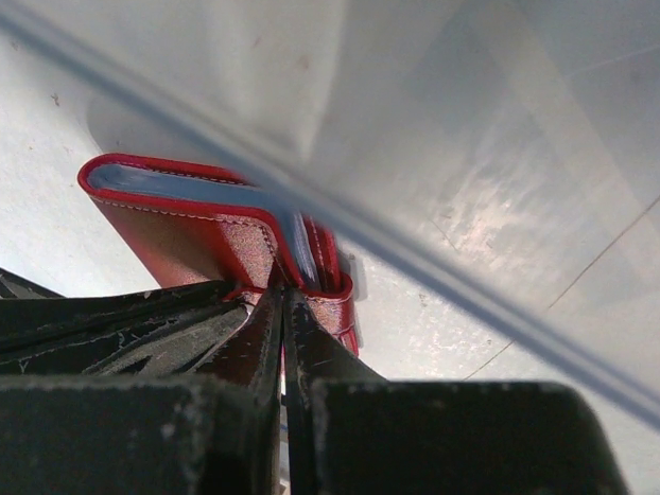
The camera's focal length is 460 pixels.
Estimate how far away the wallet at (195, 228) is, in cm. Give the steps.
True size: about 8.9 cm
Endpoints: (83, 189), (353, 283)
Size in pixels = sqrt((353 - 83)^2 + (283 - 189)^2) = 286 px
Distance from the camera = focal length * true size / size in pixels = 460 * 8.9 / 286 = 14.3 cm
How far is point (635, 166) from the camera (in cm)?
8.0
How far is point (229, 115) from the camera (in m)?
0.111
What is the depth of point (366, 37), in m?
0.081
